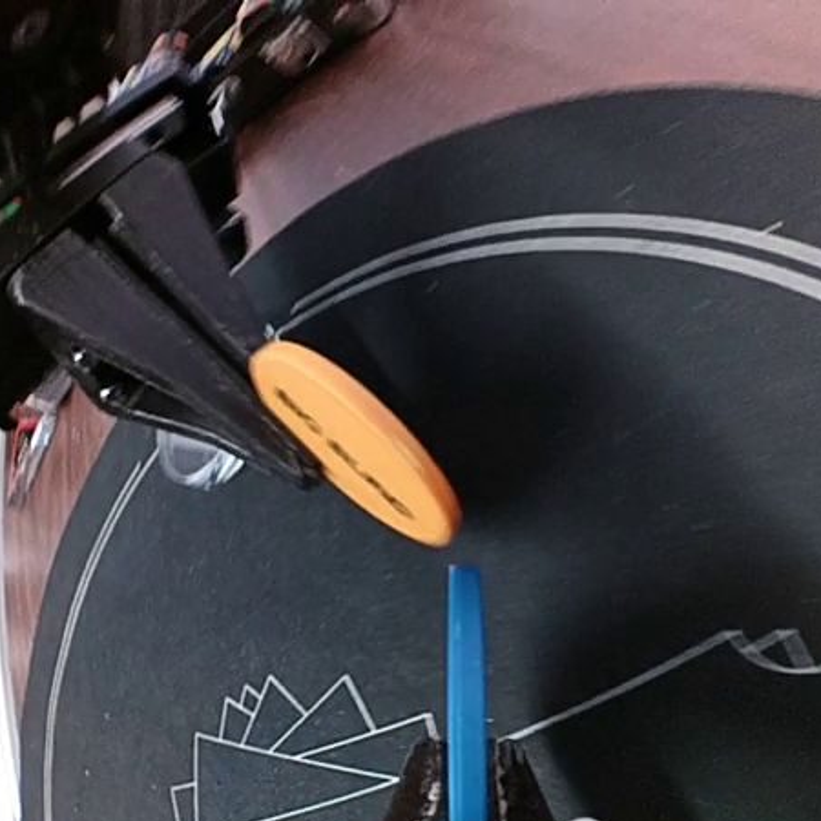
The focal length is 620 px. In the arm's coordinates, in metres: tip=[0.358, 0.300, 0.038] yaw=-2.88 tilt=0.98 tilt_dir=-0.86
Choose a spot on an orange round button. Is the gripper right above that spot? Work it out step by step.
Orange round button: pixel (371, 457)
Where the gripper would land: (528, 754)
Error right in the picture ≈ -0.009 m
Error up in the picture ≈ 0.052 m
Picture right, in the arm's axes = (cos(yaw), sin(yaw)) = (cos(-2.88), sin(-2.88)) = (-0.966, -0.259)
Picture up, in the arm's axes = (-sin(yaw), cos(yaw)) = (0.259, -0.966)
Move = error right · picture right + error up · picture up = -0.009 · (-0.966, -0.259) + 0.052 · (0.259, -0.966) = (0.022, -0.048) m
Goal = tip + move = (0.358, 0.300) + (0.022, -0.048) = (0.380, 0.252) m
Distance to move = √(0.022² + (-0.048)²) = 0.053 m
Lined up (within 0.02 m)? 0.053 ≥ 0.02, so no
